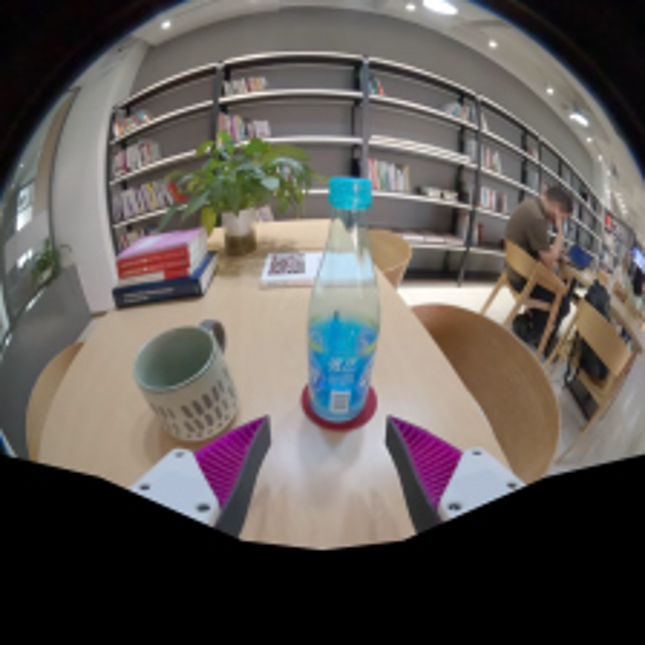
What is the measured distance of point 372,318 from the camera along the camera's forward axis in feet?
0.624

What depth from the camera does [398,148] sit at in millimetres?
1561

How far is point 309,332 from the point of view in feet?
0.692

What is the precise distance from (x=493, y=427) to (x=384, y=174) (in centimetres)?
191.9

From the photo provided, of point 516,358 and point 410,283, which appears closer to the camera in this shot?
point 516,358

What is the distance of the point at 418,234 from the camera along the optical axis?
206.7 cm

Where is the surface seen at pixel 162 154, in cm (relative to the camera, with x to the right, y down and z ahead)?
(-139.4, -145.2, 143.8)

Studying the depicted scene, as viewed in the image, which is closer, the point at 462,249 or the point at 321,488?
the point at 321,488

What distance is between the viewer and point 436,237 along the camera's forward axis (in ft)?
6.791

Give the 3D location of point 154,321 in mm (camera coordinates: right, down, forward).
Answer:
(-330, -1, 409)

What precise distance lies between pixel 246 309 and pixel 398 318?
0.274 m

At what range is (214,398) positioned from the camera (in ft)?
0.688

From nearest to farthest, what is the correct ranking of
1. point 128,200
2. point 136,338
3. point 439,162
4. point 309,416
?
1. point 309,416
2. point 136,338
3. point 128,200
4. point 439,162

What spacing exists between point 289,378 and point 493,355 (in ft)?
1.389

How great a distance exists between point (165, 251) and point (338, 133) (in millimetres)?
1886

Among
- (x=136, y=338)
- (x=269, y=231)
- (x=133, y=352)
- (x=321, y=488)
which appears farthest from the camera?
(x=269, y=231)

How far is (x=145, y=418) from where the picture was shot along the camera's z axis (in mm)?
235

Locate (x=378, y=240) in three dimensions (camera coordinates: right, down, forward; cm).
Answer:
(23.3, -34.4, 101.2)

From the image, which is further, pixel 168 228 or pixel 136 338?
pixel 168 228

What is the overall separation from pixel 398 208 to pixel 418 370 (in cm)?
216.4

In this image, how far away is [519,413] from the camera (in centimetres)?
34.1

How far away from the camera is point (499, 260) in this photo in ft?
8.375

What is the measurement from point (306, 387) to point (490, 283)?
9.442 feet
